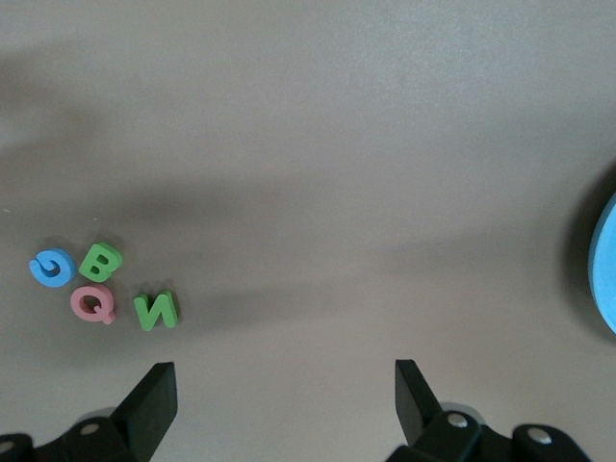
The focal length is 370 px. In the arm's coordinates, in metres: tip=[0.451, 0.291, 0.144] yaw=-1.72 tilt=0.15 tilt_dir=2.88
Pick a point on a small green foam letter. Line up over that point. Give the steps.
Small green foam letter: at (164, 307)
Where the gripper would land: (298, 257)
Offset right in the image ≈ -0.112 m
Offset up in the image ≈ -0.040 m
Image right, in the arm's axes = (cos(yaw), sin(yaw)) = (cos(-1.72), sin(-1.72)) = (-0.149, -0.989)
Image up, in the arm's axes = (-sin(yaw), cos(yaw)) = (0.989, -0.149)
Move = offset right × image right + offset up × image up = -0.112 × (-0.149, -0.989) + (-0.040) × (0.989, -0.149) = (-0.023, 0.117) m
Goal = tip + move = (0.451, 0.291) + (-0.023, 0.117) = (0.428, 0.408) m
Distance to move = √((-0.023)² + 0.117²) = 0.119 m
Already lined up (within 0.02 m)? 0.119 ≥ 0.02, so no
